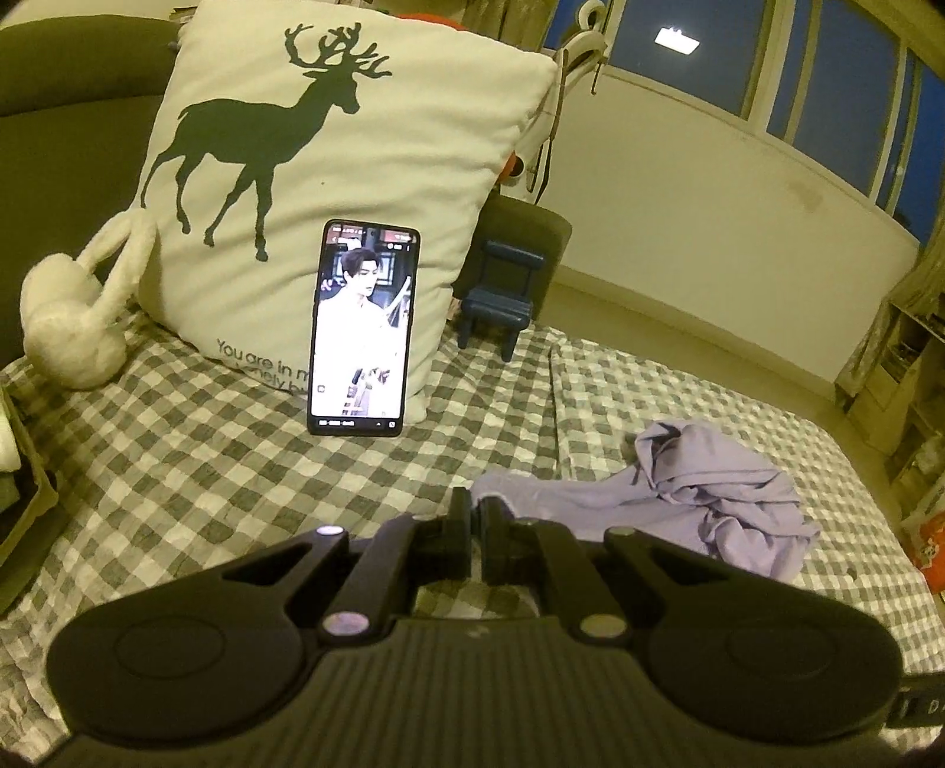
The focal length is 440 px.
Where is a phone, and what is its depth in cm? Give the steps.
Pixel: (362, 315)
Edges: (351, 435), (371, 223)
Span in the image = sqrt((371 - 351)^2 + (435 - 223)^2) = 213 px
Real span: about 15.1 cm
Depth = focal length * real span / span in the image = 440 * 15.1 / 213 = 31.2 cm
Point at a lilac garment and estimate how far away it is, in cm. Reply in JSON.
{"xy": [697, 489], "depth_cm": 28.4}
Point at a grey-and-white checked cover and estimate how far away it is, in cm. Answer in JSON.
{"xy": [608, 393], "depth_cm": 41.9}
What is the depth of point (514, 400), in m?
0.390
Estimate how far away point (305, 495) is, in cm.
24.6
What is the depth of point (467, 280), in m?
0.473
